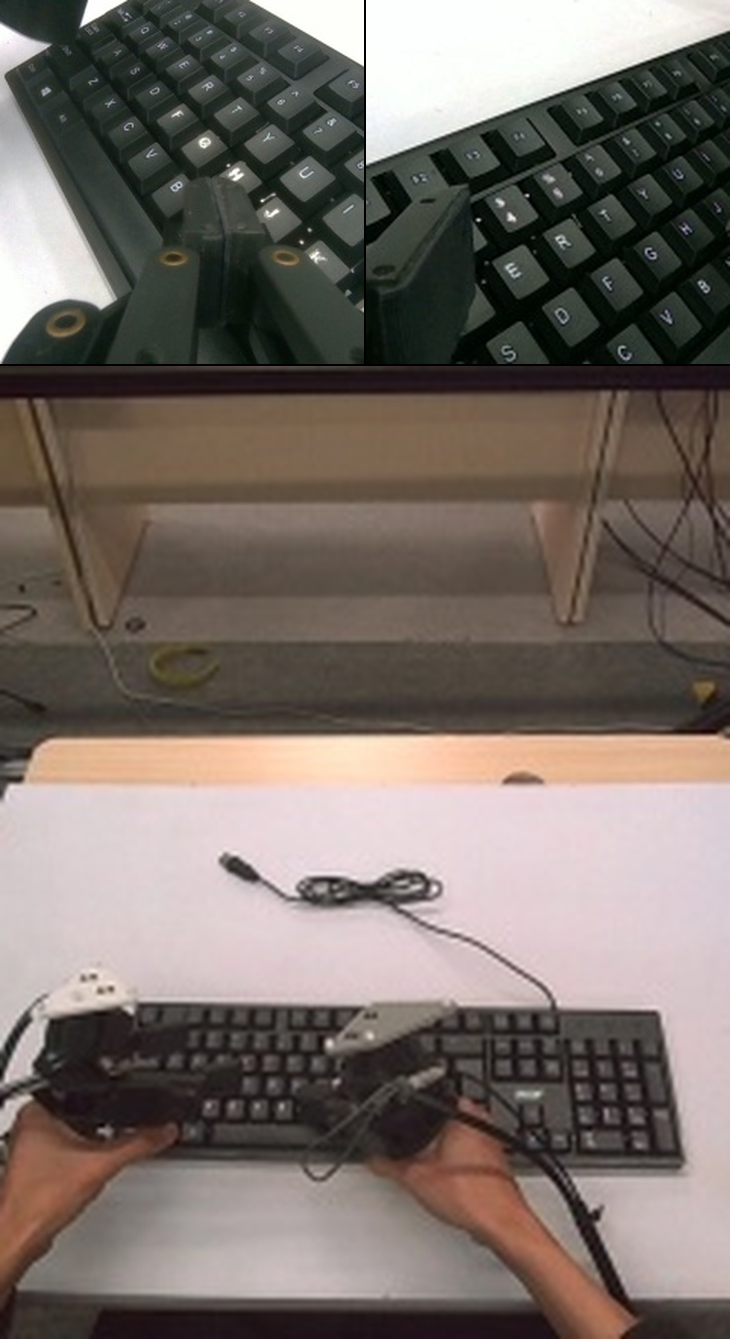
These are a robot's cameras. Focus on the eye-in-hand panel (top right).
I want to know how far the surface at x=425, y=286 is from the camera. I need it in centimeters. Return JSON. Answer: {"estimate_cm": 7.6}
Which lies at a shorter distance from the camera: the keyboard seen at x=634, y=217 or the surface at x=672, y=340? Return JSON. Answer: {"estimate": "surface at x=672, y=340"}
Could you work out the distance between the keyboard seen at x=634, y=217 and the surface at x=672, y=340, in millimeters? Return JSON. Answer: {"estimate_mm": 44}
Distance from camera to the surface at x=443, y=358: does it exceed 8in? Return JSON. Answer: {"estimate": false}
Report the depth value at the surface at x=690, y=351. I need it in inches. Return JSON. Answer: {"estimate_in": 5.9}
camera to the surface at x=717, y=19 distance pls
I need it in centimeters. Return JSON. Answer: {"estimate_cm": 29.1}
